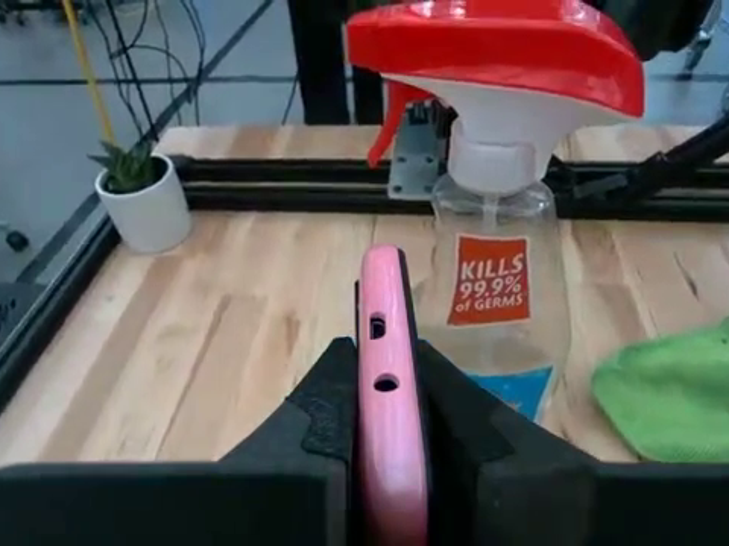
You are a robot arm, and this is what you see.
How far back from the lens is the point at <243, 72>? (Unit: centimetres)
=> 264.4 centimetres
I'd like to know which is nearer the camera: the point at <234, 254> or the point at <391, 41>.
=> The point at <391, 41>
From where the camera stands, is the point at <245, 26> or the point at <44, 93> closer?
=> The point at <44, 93>
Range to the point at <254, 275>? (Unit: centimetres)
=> 46.3 centimetres
